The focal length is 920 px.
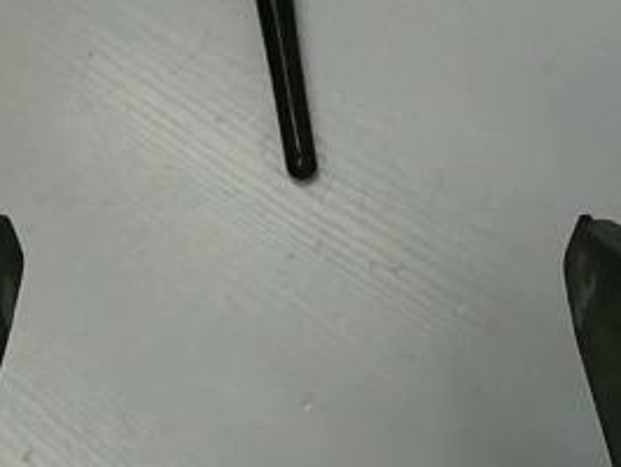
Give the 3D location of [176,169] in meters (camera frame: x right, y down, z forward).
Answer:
(-0.046, -0.022, 0.316)

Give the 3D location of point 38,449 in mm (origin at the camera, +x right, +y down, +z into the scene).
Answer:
(-88, 69, 306)

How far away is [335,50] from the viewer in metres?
0.319

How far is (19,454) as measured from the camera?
1.004 feet

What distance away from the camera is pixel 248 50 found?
321mm

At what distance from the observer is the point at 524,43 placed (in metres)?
0.316

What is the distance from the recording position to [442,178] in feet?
1.021

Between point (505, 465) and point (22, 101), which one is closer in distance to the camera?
point (505, 465)

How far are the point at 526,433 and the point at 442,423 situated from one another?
26 mm

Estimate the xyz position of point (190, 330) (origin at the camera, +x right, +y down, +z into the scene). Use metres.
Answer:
(-0.040, 0.031, 0.309)

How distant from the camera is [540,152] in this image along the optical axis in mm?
311

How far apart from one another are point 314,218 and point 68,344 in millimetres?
91

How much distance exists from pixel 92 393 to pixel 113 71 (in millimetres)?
110

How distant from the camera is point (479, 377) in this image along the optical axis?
11.90 inches

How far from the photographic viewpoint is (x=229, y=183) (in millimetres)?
314

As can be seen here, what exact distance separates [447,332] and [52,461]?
13.4 cm

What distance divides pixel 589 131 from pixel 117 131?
0.162 metres

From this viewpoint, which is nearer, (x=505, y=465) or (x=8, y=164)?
(x=505, y=465)

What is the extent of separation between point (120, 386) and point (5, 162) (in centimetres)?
8.7

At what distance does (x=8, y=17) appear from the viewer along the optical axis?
32.6 centimetres
